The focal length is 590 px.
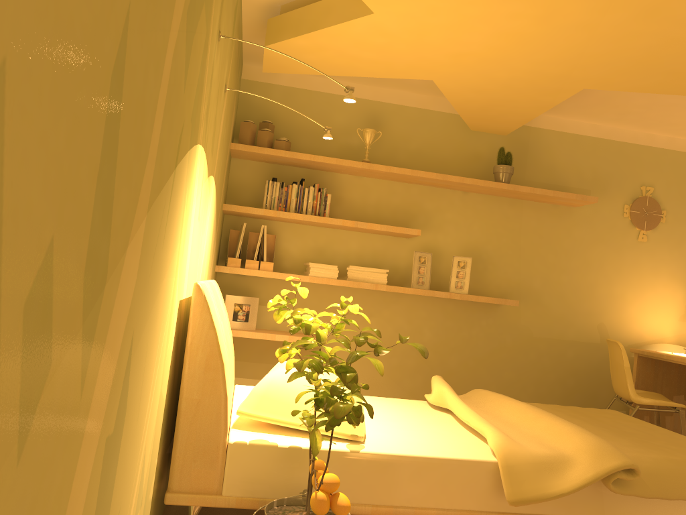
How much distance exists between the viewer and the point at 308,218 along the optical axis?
3.91m

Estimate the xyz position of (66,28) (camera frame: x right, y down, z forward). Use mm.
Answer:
(-276, -229, 594)

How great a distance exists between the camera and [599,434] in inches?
101

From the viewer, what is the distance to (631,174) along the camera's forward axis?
182 inches

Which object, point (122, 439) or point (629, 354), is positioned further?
point (629, 354)

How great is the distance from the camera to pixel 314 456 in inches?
69.6

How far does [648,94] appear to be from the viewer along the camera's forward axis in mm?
3879

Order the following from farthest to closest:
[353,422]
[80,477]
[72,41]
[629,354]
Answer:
[629,354] > [353,422] > [80,477] > [72,41]

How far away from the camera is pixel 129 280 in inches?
42.2

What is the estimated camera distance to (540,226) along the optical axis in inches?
177

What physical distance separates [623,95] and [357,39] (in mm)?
2047

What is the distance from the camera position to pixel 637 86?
3123 mm

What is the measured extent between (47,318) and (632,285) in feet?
15.5

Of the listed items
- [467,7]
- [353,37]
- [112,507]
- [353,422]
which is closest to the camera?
[112,507]

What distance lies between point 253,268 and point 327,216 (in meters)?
0.60

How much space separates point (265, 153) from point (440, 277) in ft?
5.07

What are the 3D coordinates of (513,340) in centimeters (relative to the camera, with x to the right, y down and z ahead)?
(127, 62, 443)

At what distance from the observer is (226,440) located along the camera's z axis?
1.96m

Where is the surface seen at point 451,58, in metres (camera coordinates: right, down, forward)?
(0.55, -1.02, 3.04)

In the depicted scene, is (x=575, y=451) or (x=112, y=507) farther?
(x=575, y=451)

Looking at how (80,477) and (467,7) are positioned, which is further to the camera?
(467,7)

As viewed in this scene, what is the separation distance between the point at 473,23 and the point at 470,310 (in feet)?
7.52

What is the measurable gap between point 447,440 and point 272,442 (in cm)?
72
